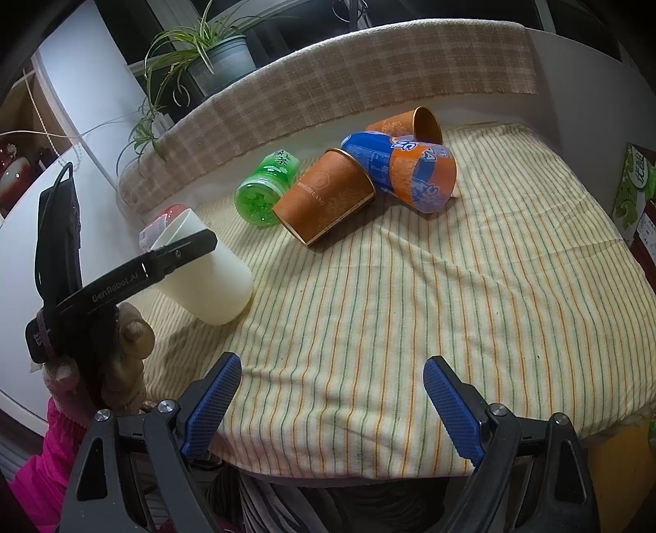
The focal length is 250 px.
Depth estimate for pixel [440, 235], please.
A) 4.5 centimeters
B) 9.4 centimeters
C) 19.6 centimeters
C) 19.6 centimeters
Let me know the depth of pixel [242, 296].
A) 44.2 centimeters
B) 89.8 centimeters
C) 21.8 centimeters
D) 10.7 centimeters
C) 21.8 centimeters
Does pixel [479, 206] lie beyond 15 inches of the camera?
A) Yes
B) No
B) No
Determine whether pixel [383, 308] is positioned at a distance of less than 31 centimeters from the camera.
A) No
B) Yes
B) Yes
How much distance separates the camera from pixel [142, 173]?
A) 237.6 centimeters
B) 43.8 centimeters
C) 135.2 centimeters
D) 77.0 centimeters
B) 43.8 centimeters
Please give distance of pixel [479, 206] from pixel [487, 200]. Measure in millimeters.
15 millimeters
